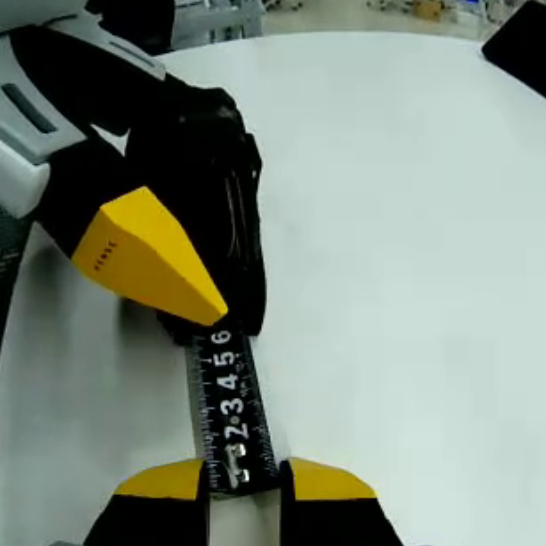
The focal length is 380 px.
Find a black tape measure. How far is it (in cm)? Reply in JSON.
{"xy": [239, 457], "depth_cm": 10.7}
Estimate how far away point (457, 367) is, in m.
0.141
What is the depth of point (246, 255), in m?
0.134
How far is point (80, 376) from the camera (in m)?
0.155
